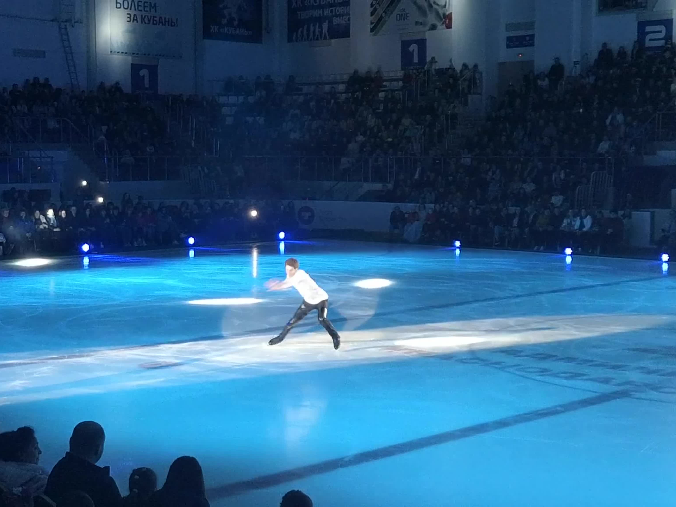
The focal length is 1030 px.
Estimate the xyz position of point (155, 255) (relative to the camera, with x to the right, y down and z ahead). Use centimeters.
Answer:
(-475, 6, 2678)

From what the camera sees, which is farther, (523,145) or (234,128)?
(234,128)

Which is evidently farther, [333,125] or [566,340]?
[333,125]

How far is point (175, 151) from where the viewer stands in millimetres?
36993

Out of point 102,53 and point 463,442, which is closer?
point 463,442

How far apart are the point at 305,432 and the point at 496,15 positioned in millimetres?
31253

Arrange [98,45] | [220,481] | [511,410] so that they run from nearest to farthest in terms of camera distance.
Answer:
[220,481]
[511,410]
[98,45]

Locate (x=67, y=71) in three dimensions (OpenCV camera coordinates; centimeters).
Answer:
(-1012, -679, 3836)

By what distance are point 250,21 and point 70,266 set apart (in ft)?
74.2

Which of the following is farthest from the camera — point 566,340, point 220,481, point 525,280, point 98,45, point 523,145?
point 98,45

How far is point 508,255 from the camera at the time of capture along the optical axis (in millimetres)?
26693

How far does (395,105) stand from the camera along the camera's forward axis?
37.8 m

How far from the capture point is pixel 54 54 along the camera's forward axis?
37862 millimetres

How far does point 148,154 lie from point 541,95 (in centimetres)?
1354

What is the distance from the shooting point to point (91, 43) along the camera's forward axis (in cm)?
3893

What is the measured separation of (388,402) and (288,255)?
1634cm

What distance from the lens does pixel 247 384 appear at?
11358 millimetres

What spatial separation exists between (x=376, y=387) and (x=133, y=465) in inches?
140

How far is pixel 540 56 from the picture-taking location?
36.4 m

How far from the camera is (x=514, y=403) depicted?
1047 centimetres

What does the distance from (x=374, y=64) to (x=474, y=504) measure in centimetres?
3522

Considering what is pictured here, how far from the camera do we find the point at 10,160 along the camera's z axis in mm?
31143

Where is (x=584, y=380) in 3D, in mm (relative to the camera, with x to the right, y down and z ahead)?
(2769, 1428, 11527)
